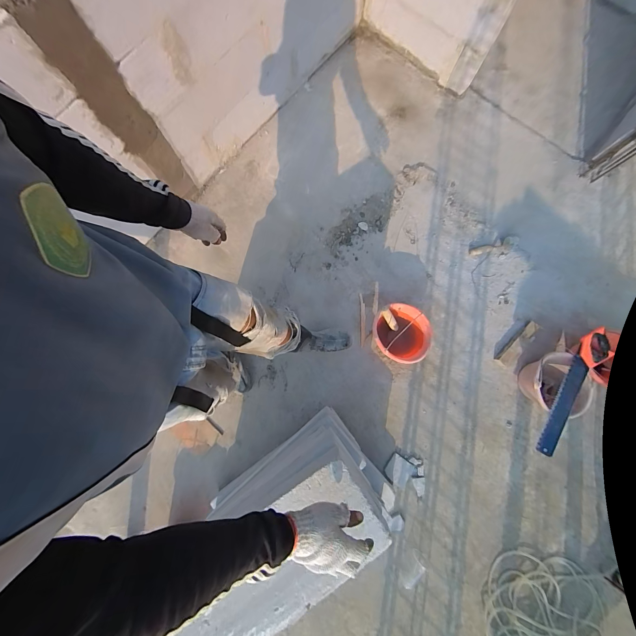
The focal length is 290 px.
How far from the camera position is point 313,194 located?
1631mm

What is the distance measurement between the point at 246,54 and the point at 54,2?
812 mm

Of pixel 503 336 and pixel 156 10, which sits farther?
pixel 503 336

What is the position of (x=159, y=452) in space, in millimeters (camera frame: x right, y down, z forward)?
(-728, 618, 1325)

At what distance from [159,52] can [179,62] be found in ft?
0.29

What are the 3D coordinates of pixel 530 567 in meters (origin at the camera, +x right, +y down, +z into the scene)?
(0.902, 1.061, 1.231)

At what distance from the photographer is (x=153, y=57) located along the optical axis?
3.283 ft

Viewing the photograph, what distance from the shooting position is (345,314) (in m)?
1.45

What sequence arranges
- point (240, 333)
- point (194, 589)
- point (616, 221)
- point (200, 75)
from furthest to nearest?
point (616, 221) > point (200, 75) > point (240, 333) > point (194, 589)

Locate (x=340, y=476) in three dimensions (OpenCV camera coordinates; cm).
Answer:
(4.7, 33.4, 61.2)

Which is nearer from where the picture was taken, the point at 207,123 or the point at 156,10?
the point at 156,10

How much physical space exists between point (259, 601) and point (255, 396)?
83.8 centimetres

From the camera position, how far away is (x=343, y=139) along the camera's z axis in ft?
5.90

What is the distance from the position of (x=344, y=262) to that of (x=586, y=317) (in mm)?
1252

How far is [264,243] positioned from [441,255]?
946 millimetres

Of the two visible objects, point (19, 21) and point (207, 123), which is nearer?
point (19, 21)

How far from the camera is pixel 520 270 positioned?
5.027ft

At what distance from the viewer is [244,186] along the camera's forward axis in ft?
5.39

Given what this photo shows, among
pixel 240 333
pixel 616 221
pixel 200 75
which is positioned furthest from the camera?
pixel 616 221

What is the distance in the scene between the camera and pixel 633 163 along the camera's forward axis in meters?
1.70

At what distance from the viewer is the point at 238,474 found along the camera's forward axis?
1272mm

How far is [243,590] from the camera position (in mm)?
582

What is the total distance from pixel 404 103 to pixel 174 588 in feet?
7.68
